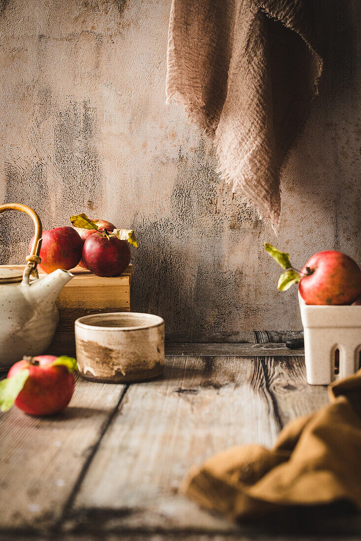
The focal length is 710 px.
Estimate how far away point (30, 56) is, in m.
1.078
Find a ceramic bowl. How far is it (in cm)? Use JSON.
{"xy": [119, 346], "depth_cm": 83.3}
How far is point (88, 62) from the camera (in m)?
1.070
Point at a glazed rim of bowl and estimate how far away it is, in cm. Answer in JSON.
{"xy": [122, 319], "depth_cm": 91.3}
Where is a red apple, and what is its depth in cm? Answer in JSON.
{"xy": [43, 385], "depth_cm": 74.9}
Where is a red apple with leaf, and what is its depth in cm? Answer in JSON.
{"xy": [105, 247], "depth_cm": 96.9}
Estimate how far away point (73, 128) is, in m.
1.087
